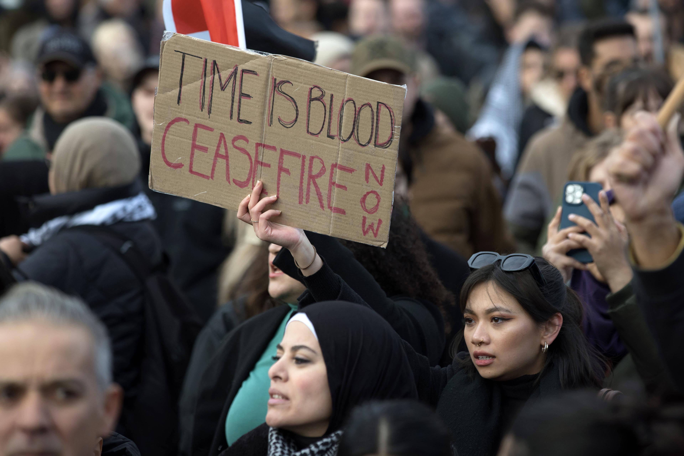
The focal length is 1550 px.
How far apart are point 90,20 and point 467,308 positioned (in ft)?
52.1

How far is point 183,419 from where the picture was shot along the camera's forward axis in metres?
7.45

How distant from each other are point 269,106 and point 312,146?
0.20 meters

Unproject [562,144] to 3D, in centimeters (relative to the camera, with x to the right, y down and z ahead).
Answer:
(152, -58, 1068)

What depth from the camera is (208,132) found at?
530 cm

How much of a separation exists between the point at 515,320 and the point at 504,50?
13.1 m

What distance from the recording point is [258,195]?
527cm

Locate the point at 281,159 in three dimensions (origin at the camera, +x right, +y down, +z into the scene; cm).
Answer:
(-21, -24, 530)

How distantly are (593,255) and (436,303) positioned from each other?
74 centimetres

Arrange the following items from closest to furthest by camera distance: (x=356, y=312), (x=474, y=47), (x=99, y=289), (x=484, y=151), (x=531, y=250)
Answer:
(x=356, y=312) < (x=99, y=289) < (x=531, y=250) < (x=484, y=151) < (x=474, y=47)

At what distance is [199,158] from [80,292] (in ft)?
7.47

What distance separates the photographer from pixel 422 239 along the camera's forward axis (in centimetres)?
739

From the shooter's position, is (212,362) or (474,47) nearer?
(212,362)

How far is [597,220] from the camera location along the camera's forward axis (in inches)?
255

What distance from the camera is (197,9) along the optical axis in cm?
620

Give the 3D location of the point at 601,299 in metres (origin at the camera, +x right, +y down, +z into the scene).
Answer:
(1.12, 0.31, 6.64)

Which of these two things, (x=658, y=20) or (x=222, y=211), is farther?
(x=658, y=20)

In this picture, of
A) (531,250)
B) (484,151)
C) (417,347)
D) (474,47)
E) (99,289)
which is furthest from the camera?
(474,47)

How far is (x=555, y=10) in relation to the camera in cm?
2134

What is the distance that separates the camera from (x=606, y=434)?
3.34m

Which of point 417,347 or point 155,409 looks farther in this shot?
point 155,409

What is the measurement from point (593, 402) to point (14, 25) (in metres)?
18.1

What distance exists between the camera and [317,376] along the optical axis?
479cm
